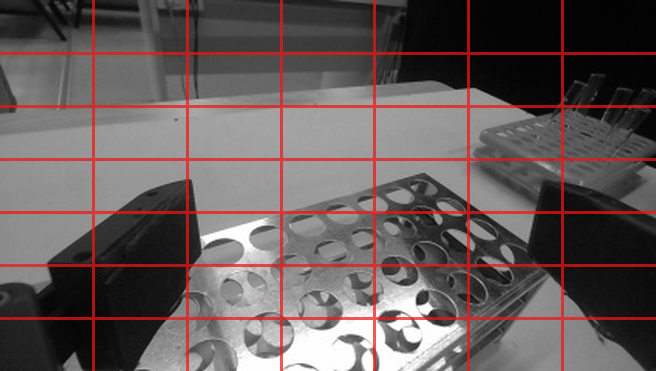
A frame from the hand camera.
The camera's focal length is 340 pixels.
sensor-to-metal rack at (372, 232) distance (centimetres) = 18.6
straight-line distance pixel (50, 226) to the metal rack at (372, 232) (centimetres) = 23.8
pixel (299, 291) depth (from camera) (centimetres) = 14.7
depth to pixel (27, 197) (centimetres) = 26.8
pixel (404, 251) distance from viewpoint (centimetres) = 17.6
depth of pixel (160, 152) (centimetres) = 34.9
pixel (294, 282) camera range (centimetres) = 15.0
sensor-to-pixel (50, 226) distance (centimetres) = 24.7
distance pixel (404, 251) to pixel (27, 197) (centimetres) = 29.8
